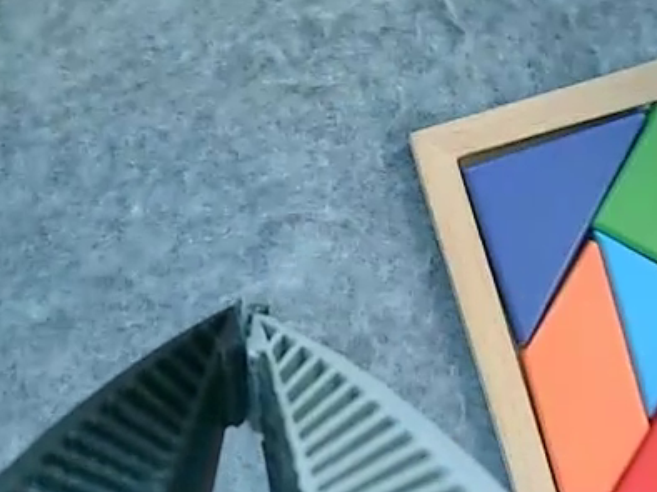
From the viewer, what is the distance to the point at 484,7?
0.670ft

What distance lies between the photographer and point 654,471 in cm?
19.5

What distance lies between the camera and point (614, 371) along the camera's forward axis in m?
0.195

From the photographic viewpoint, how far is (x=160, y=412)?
4.01 inches

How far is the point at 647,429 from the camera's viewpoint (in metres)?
0.194

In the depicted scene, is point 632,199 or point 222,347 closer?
point 222,347

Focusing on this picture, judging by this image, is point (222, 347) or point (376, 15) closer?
point (222, 347)

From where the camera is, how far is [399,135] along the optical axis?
20.5cm

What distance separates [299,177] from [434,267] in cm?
4.4

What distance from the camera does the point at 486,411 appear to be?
206 mm

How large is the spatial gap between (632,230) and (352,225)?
70 millimetres

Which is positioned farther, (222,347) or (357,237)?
(357,237)

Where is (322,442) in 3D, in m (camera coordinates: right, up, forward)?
(-0.001, -0.025, 0.097)

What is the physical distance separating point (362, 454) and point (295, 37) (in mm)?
140

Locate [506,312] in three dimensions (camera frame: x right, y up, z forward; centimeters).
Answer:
(4.6, -1.7, 20.1)

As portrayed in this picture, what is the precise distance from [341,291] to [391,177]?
0.034m

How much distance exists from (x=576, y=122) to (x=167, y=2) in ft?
0.378

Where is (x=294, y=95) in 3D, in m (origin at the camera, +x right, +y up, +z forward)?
(-0.009, 0.041, 0.206)

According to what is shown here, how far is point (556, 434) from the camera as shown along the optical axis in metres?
0.195

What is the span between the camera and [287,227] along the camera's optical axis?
206 millimetres

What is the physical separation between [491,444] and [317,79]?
10.8cm
